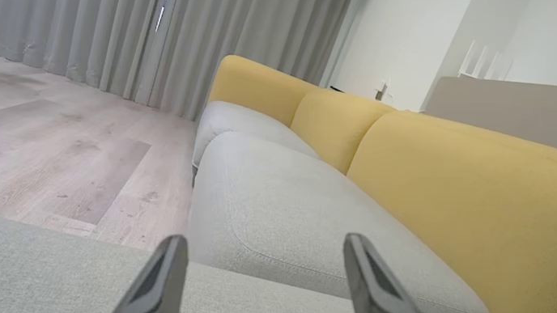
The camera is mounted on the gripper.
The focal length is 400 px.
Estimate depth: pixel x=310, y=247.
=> It's 661 mm away.
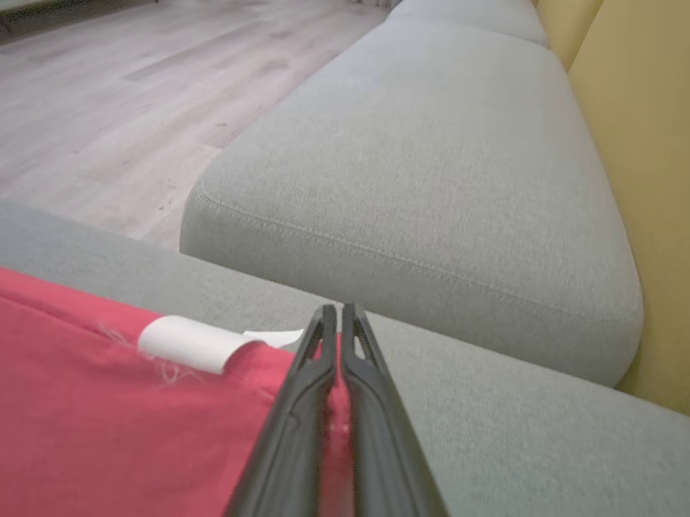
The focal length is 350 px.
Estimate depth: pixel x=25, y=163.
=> It's 967 mm away.
